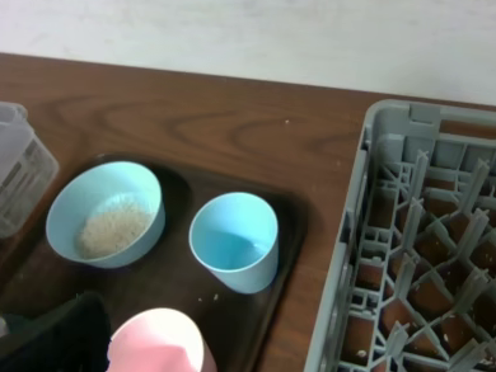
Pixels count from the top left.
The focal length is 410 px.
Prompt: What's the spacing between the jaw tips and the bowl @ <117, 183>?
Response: Roughly 43.1 cm.

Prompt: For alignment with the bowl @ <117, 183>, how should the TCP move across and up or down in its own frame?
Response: Left by 21.5 cm; down by 13.3 cm.

